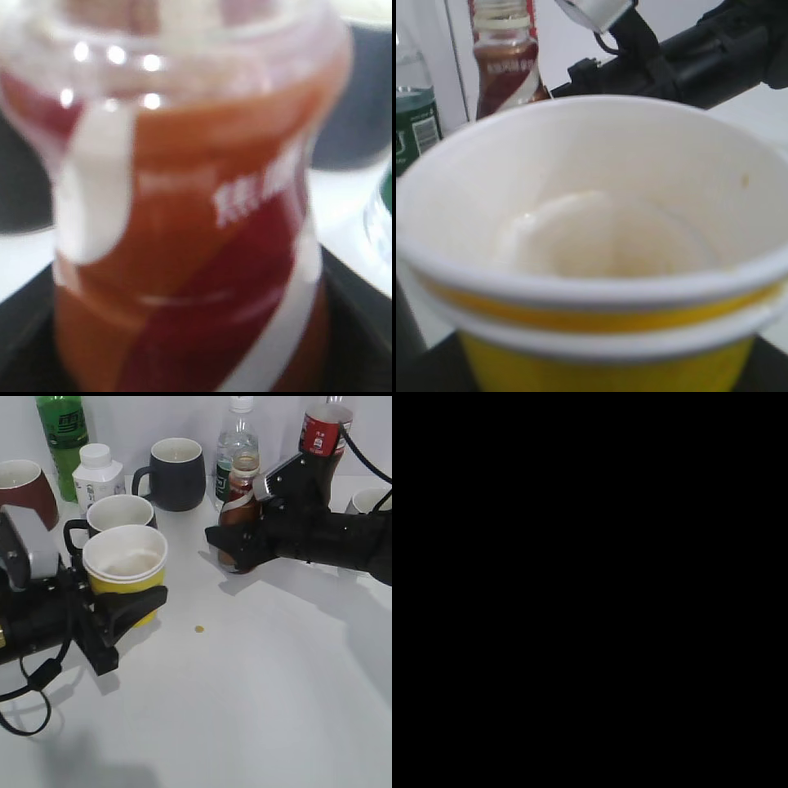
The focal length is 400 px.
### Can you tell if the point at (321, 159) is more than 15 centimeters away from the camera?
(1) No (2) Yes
2

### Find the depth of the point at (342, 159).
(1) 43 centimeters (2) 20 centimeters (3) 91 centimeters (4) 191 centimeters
2

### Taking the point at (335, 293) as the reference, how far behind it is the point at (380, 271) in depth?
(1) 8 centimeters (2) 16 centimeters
1

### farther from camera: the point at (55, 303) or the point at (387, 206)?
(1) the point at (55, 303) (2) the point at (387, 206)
2

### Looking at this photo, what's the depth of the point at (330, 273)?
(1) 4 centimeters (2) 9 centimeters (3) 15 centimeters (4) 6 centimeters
2

